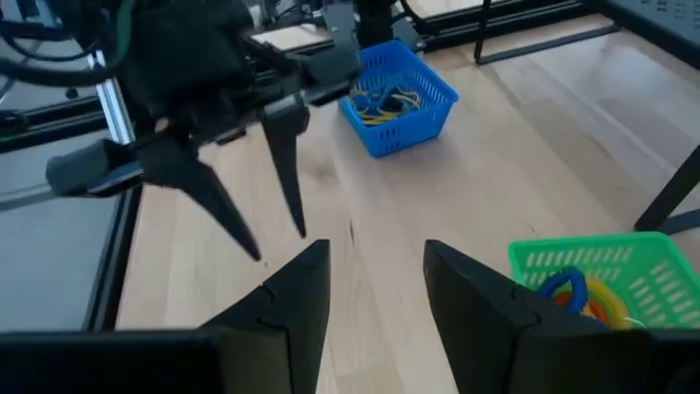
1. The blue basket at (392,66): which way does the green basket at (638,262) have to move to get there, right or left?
left
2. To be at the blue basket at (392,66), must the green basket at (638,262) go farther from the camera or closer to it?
farther
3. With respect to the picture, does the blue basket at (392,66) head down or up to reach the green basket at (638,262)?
down
